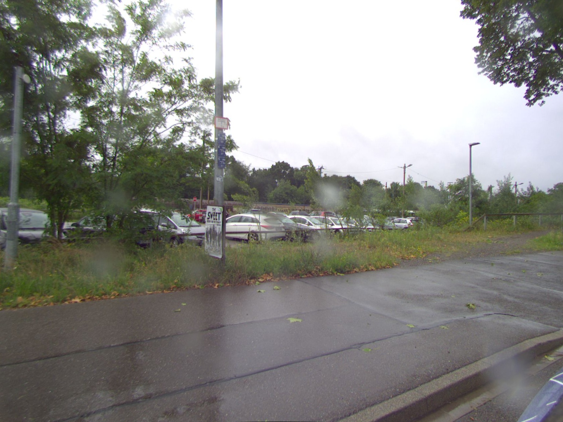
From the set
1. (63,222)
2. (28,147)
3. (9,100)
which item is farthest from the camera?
(63,222)

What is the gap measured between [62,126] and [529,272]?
11552 millimetres

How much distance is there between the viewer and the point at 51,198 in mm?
7939

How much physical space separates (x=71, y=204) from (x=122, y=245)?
4.92 feet

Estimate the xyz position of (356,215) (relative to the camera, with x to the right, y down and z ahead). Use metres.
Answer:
(4.72, 0.27, 22.10)

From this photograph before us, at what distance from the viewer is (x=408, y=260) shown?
8481mm

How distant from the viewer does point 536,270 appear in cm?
791

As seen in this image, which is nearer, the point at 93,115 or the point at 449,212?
the point at 93,115

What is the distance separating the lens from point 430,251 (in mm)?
10116

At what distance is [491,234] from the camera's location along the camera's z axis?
15.8m

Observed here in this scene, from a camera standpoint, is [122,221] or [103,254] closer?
[103,254]

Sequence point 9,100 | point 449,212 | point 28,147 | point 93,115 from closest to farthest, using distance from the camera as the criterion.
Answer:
point 9,100, point 28,147, point 93,115, point 449,212

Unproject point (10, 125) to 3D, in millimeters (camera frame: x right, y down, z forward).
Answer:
(-5455, -1657, 6998)

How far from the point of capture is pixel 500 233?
16.8 m

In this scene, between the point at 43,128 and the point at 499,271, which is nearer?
the point at 499,271

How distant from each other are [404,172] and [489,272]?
135 feet

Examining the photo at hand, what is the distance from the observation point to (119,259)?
6618mm

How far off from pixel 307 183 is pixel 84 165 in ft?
44.5

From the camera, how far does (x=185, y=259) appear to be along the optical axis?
19.7ft

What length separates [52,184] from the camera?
7369 millimetres

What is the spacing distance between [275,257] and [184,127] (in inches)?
215

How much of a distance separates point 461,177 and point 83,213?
2905 cm

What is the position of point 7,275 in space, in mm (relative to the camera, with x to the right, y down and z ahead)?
(-3771, 850, 4801)
